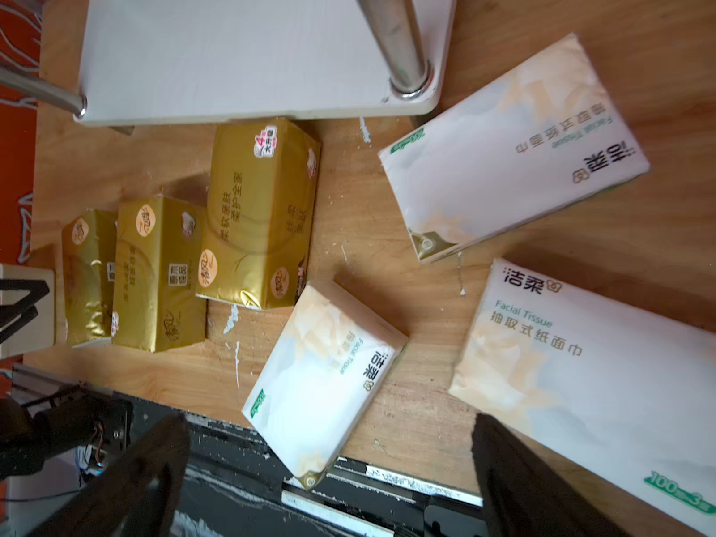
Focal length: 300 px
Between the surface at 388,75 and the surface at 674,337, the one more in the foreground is the surface at 674,337.
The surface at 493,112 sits 0.201m from the camera.
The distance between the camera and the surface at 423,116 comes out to 0.259m.
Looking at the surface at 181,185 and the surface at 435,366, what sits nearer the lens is the surface at 435,366.
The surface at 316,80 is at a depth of 0.240m.
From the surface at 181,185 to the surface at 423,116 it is 0.330m.
